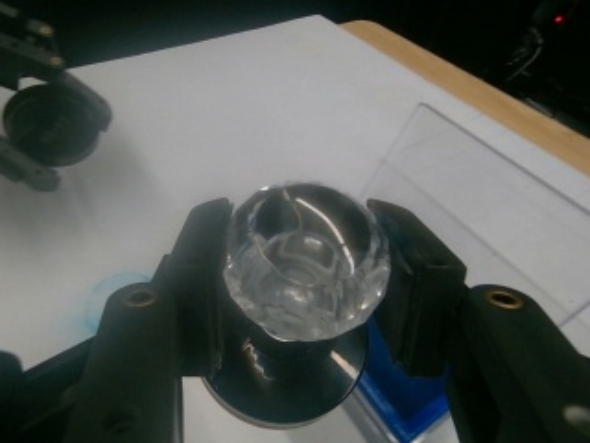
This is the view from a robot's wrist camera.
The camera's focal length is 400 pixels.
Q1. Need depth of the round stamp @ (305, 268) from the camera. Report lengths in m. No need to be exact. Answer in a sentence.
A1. In this image, the depth of the round stamp @ (305, 268) is roughly 0.08 metres.

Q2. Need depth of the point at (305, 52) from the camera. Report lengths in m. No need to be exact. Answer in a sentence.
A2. In this image, the depth of the point at (305, 52) is roughly 0.48 metres.

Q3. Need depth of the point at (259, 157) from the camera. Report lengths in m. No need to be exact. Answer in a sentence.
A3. In this image, the depth of the point at (259, 157) is roughly 0.34 metres.

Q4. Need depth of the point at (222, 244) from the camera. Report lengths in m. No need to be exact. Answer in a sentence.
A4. In this image, the depth of the point at (222, 244) is roughly 0.09 metres.

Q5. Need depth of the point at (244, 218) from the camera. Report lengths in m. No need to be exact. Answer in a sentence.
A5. In this image, the depth of the point at (244, 218) is roughly 0.09 metres.

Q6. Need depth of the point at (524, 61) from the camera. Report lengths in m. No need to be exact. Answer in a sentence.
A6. In this image, the depth of the point at (524, 61) is roughly 1.69 metres.

